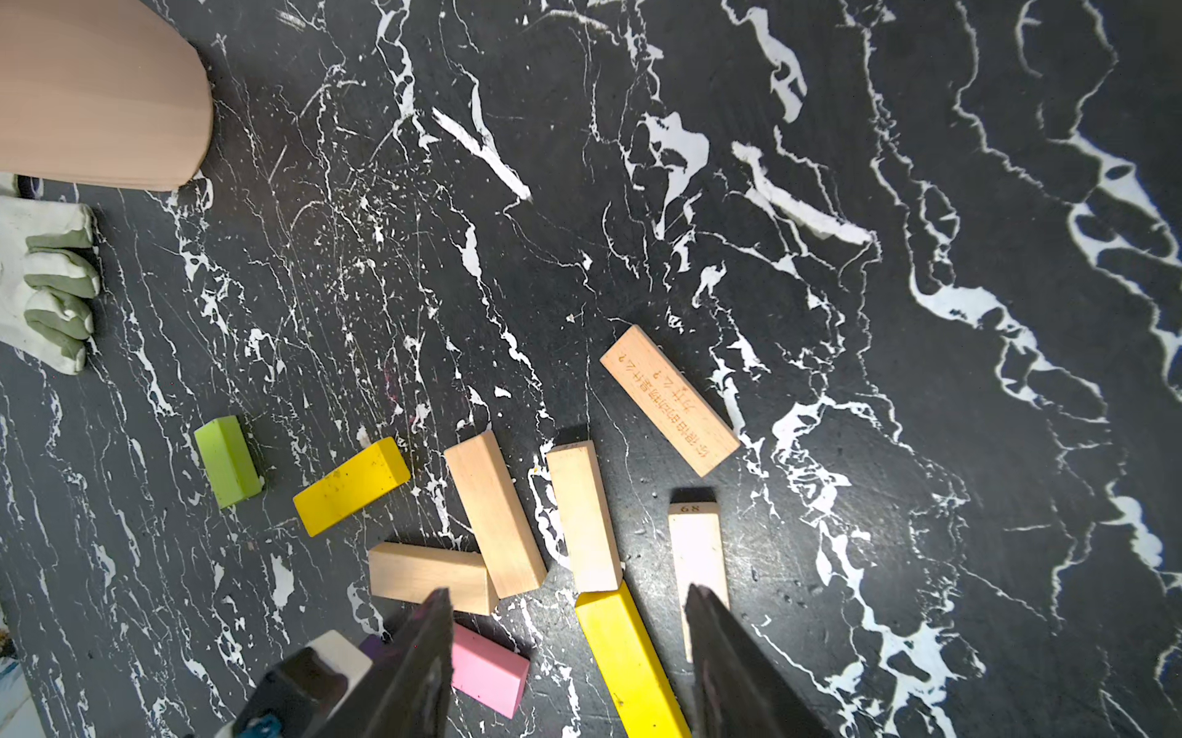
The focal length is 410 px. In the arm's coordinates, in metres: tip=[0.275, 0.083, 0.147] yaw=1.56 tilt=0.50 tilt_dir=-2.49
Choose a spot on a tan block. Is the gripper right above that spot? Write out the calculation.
Tan block: at (703, 439)
Spot straight below the gripper: (656, 453)
Error right in the image ≈ 0.025 m
Error up in the image ≈ 0.012 m
Image right, in the arm's axes = (cos(yaw), sin(yaw)) = (cos(1.56), sin(1.56)) = (0.011, 1.000)
Image up, in the arm's axes = (-sin(yaw), cos(yaw)) = (-1.000, 0.011)
Move = error right * image right + error up * image up = 0.025 * (0.011, 1.000) + 0.012 * (-1.000, 0.011) = (-0.012, 0.025) m
Goal = tip + move = (0.275, 0.083) + (-0.012, 0.025) = (0.263, 0.108) m
Length of the move = sqrt((-0.012)^2 + 0.025^2) = 0.028 m
Lined up (within 0.02 m)? 0.028 >= 0.02, so no
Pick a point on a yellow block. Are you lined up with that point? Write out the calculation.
Yellow block: at (609, 618)
Spot straight below the gripper: (656, 453)
Error right in the image ≈ -0.022 m
Error up in the image ≈ -0.084 m
Image right, in the arm's axes = (cos(yaw), sin(yaw)) = (cos(1.56), sin(1.56)) = (0.011, 1.000)
Image up, in the arm's axes = (-sin(yaw), cos(yaw)) = (-1.000, 0.011)
Move = error right * image right + error up * image up = -0.022 * (0.011, 1.000) + (-0.084) * (-1.000, 0.011) = (0.084, -0.023) m
Goal = tip + move = (0.275, 0.083) + (0.084, -0.023) = (0.359, 0.060) m
Length of the move = sqrt(0.084^2 + (-0.023)^2) = 0.087 m
Lined up (within 0.02 m)? 0.087 >= 0.02, so no
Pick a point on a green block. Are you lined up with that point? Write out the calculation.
Green block: at (236, 483)
Spot straight below the gripper: (656, 453)
Error right in the image ≈ -0.309 m
Error up in the image ≈ -0.044 m
Image right, in the arm's axes = (cos(yaw), sin(yaw)) = (cos(1.56), sin(1.56)) = (0.011, 1.000)
Image up, in the arm's axes = (-sin(yaw), cos(yaw)) = (-1.000, 0.011)
Move = error right * image right + error up * image up = -0.309 * (0.011, 1.000) + (-0.044) * (-1.000, 0.011) = (0.041, -0.309) m
Goal = tip + move = (0.275, 0.083) + (0.041, -0.309) = (0.316, -0.226) m
Length of the move = sqrt(0.041^2 + (-0.309)^2) = 0.312 m
Lined up (within 0.02 m)? 0.312 >= 0.02, so no
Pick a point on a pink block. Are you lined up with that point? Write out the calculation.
Pink block: at (490, 670)
Spot straight below the gripper: (656, 453)
Error right in the image ≈ -0.097 m
Error up in the image ≈ -0.132 m
Image right, in the arm's axes = (cos(yaw), sin(yaw)) = (cos(1.56), sin(1.56)) = (0.011, 1.000)
Image up, in the arm's axes = (-sin(yaw), cos(yaw)) = (-1.000, 0.011)
Move = error right * image right + error up * image up = -0.097 * (0.011, 1.000) + (-0.132) * (-1.000, 0.011) = (0.131, -0.098) m
Goal = tip + move = (0.275, 0.083) + (0.131, -0.098) = (0.406, -0.015) m
Length of the move = sqrt(0.131^2 + (-0.098)^2) = 0.164 m
Lined up (within 0.02 m)? 0.164 >= 0.02, so no
